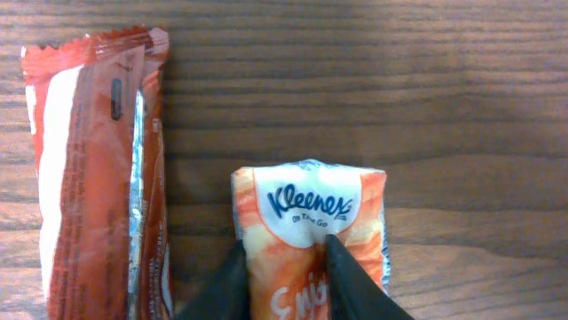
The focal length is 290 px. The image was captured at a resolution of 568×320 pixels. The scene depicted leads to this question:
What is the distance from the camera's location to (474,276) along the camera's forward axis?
12.2 cm

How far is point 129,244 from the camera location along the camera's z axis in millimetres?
77

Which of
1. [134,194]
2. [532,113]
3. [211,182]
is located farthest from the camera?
[532,113]

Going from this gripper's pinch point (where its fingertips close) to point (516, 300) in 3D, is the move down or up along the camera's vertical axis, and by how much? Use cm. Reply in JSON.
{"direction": "down", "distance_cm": 2.7}

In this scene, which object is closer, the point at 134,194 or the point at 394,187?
the point at 134,194

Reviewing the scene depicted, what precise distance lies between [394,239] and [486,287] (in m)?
0.047

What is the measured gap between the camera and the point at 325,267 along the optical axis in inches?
3.48

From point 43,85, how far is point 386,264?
0.132m

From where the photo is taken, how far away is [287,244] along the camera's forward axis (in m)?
0.084

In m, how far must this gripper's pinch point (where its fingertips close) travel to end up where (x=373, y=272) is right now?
0.031

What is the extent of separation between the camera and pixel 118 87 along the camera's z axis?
91mm

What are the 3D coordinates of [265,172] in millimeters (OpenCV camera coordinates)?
(-5, 4, 89)

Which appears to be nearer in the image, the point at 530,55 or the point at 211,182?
the point at 211,182

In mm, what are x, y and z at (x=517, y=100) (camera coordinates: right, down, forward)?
(111, -28, 134)

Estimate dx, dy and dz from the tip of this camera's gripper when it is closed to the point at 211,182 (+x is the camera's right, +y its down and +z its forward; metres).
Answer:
(-0.027, -0.026, 0.018)

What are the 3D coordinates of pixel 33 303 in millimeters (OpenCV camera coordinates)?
(-88, 51, 101)

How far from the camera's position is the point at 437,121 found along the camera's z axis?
128 mm

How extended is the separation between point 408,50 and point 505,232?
9.1 cm

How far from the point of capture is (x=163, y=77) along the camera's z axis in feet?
0.375

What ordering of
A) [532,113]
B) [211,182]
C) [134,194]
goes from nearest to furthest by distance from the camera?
[134,194] < [211,182] < [532,113]

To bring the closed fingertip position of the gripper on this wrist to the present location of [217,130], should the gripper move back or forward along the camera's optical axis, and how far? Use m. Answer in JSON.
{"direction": "forward", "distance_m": 0.020}

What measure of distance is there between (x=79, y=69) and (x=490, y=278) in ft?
0.588

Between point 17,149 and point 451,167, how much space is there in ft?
0.570

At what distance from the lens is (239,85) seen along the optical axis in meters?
0.118

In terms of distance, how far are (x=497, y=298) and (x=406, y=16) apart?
130mm

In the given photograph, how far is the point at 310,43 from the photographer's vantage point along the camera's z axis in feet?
0.406
